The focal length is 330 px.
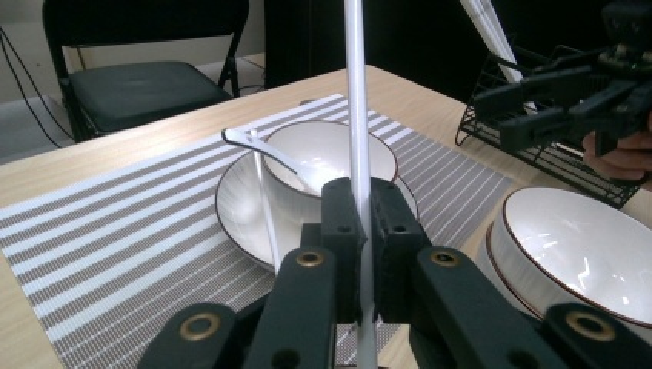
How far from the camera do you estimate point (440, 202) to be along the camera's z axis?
14.61 inches

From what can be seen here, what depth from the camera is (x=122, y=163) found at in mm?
347

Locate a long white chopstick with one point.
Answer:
[354, 116]

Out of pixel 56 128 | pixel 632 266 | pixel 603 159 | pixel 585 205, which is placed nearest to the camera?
pixel 632 266

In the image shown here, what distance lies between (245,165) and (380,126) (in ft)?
0.780

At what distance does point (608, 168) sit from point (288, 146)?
276 millimetres

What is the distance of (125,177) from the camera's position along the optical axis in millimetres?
330

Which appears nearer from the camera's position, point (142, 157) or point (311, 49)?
point (142, 157)

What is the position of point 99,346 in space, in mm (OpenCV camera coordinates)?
(-143, 102, 208)

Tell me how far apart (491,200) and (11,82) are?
5.200 ft

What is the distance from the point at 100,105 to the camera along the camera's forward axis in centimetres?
85.4

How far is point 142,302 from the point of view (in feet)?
0.768

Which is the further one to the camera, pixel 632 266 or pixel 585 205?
pixel 585 205

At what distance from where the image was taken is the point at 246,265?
27.0 centimetres

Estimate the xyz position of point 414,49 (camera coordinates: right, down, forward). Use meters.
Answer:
(0.307, -0.471, 1.164)

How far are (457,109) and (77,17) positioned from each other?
2.475ft

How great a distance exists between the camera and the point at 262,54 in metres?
2.080

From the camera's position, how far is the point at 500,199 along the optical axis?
393mm

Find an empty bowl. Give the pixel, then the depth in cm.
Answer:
(577, 248), 24.7 cm
